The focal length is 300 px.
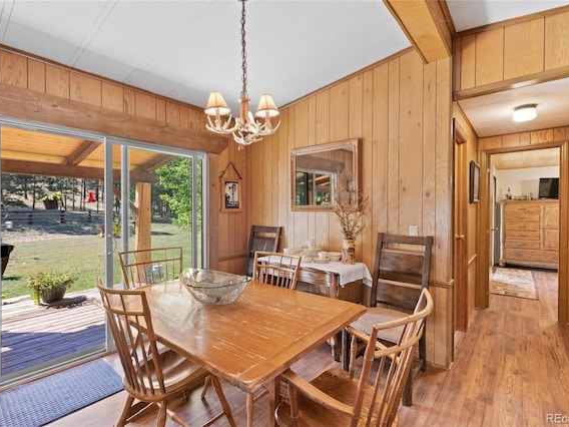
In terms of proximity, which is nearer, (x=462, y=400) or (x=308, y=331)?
(x=308, y=331)

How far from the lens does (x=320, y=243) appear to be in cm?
339

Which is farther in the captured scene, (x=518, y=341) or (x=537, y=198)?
(x=537, y=198)

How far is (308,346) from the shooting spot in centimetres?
129

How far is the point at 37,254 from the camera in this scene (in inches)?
102

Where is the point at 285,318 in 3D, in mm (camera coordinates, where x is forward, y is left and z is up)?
(1606, -3, -564)

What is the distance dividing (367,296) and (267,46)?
2.49 m

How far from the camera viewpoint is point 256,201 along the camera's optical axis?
4067 millimetres

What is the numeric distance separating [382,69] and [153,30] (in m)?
2.00

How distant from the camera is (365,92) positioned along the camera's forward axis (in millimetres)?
2982

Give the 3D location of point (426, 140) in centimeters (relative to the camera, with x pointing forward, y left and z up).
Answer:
(257, -123, 63)

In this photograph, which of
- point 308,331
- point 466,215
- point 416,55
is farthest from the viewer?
point 466,215

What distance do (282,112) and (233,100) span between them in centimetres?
65

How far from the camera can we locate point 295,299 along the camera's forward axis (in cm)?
192

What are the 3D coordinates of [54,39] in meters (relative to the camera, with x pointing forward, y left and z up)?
(2.16, 1.64, 1.24)

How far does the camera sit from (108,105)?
2.77 metres

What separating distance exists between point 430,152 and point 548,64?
92 cm

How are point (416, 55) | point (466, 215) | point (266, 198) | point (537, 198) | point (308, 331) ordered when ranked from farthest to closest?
point (537, 198) > point (266, 198) > point (466, 215) > point (416, 55) > point (308, 331)

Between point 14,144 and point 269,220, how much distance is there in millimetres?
2536

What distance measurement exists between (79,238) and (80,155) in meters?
0.75

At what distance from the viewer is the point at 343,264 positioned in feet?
9.54

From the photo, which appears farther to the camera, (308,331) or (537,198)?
(537,198)

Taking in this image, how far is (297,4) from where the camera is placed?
78.1 inches
